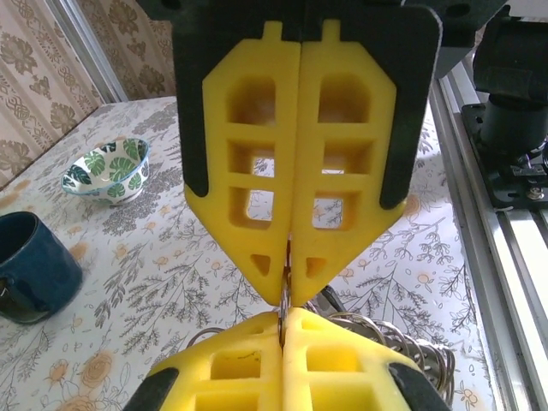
Question: How far away from the viewer does the blue mug near 40,274 sit?
Answer: about 12.5 in

Question: Should the hand be moved left or right to match up with the blue mug near 40,274?
Answer: left

